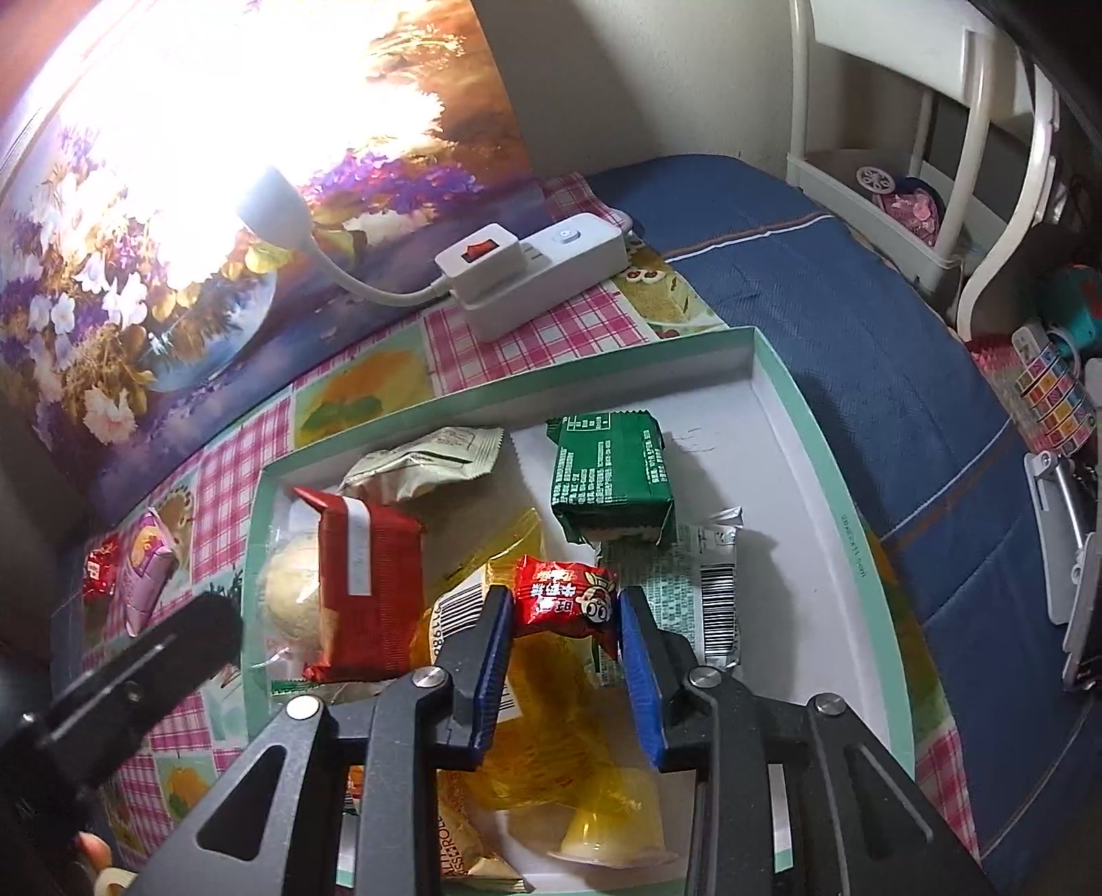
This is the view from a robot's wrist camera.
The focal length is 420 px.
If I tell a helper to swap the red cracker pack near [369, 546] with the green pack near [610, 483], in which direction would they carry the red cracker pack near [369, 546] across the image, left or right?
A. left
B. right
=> B
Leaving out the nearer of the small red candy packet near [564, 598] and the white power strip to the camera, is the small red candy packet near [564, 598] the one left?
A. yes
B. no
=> B
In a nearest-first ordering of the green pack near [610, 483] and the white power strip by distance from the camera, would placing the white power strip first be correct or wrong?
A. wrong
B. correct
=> A
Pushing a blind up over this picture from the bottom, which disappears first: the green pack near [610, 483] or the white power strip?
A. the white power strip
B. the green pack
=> B
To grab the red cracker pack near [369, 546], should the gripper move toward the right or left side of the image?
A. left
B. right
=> A
